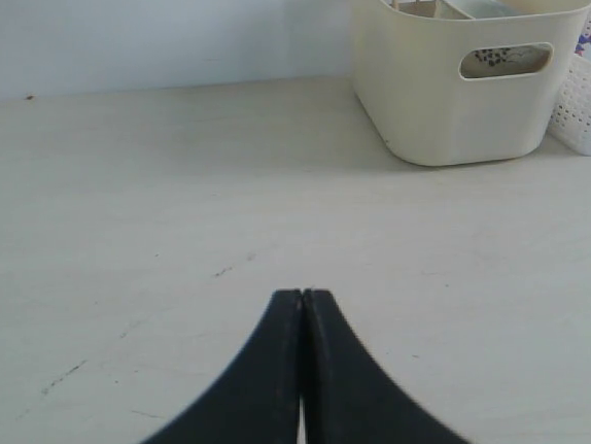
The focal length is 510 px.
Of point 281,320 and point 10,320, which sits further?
point 10,320

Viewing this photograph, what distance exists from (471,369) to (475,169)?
231 mm

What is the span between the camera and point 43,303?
14.44 inches

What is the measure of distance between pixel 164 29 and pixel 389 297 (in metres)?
0.447

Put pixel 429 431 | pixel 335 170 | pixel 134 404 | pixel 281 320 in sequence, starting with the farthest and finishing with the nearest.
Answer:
pixel 335 170
pixel 134 404
pixel 281 320
pixel 429 431

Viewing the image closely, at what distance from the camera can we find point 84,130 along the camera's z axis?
0.573 meters

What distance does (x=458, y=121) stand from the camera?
0.448 meters

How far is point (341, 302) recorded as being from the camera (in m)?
0.355

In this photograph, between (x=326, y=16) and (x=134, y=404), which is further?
(x=326, y=16)

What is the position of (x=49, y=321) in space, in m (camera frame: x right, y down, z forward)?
(-0.167, 0.067, 0.354)

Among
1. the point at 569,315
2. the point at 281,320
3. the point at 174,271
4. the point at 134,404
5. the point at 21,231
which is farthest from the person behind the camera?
the point at 21,231

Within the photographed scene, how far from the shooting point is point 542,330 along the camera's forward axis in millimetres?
331

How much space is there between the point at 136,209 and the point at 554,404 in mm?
345

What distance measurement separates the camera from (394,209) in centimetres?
43.6

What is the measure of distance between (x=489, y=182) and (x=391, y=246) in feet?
0.437

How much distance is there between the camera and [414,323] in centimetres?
33.8

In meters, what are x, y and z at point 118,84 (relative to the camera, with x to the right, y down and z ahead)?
(-0.227, -0.177, 0.650)

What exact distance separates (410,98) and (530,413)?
0.884 feet

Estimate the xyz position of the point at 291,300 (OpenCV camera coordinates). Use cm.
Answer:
(-0.1, 1.7, 11.0)

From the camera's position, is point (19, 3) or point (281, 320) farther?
point (19, 3)

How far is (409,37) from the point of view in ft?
1.342

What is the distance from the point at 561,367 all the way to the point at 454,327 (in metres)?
0.064

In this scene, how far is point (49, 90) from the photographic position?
0.643m
